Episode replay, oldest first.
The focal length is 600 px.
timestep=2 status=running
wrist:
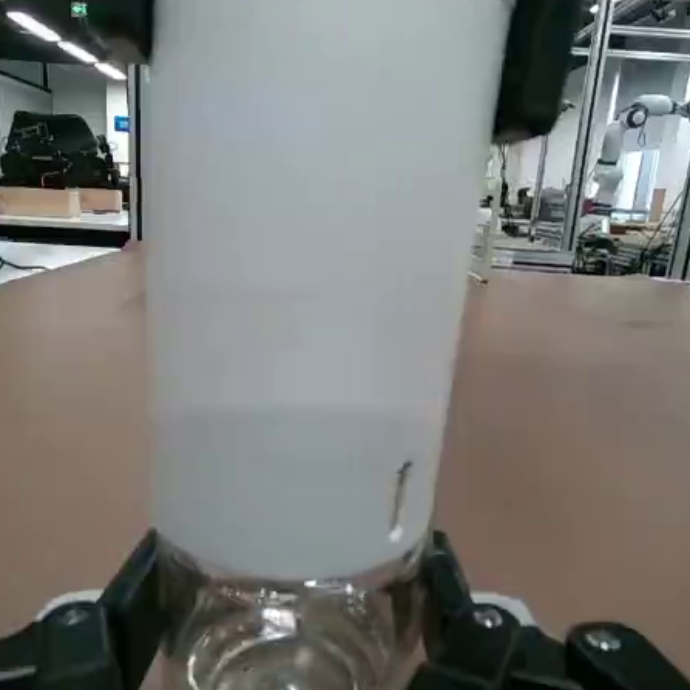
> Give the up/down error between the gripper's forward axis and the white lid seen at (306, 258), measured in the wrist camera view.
0.074 m up
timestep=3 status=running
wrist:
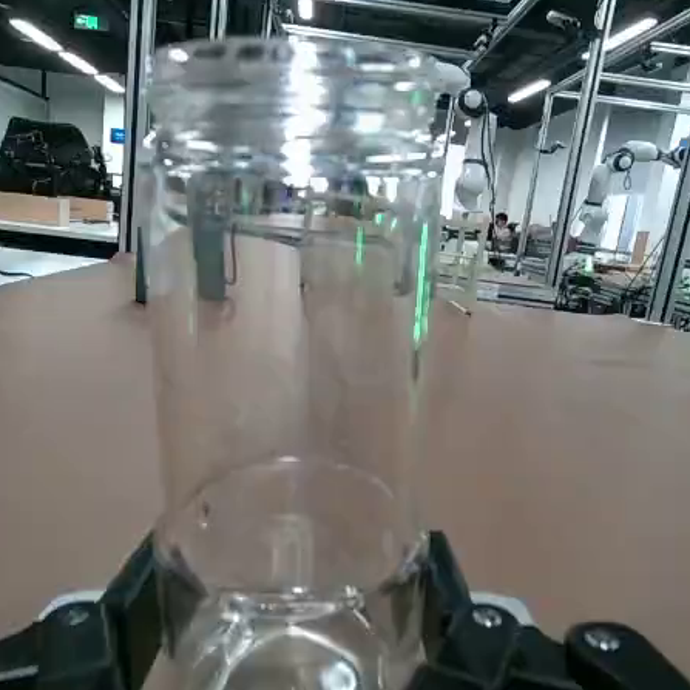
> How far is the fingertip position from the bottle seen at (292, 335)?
0.069 m
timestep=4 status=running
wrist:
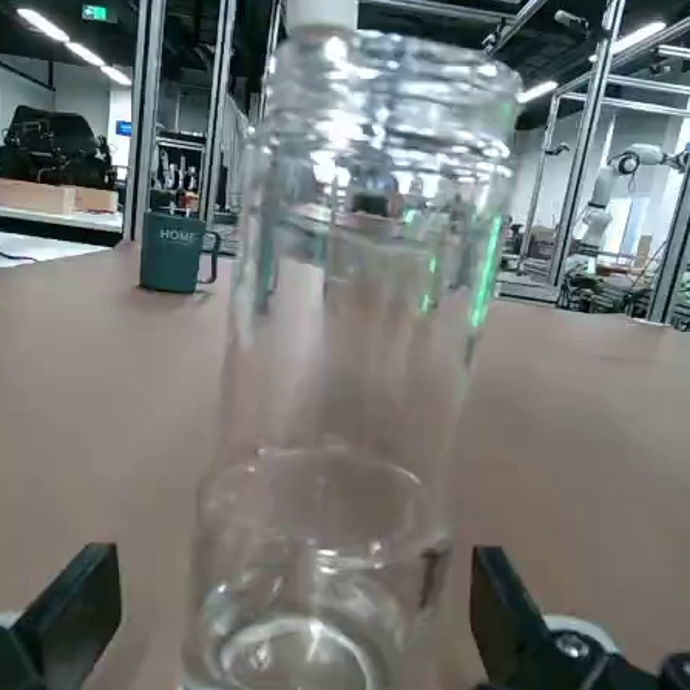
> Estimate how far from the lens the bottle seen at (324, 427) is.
0.161 m
